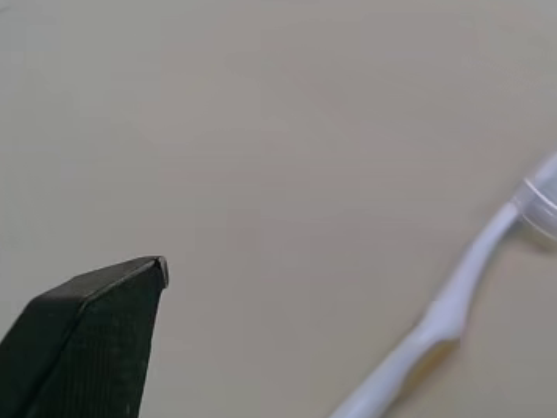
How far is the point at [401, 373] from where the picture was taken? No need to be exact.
16 cm

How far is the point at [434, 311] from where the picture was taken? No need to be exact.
16 cm

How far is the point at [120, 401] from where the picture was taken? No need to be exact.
8 cm

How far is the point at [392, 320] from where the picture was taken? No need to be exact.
17 cm

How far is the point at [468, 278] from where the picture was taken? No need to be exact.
17 cm

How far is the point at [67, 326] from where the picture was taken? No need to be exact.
7 cm

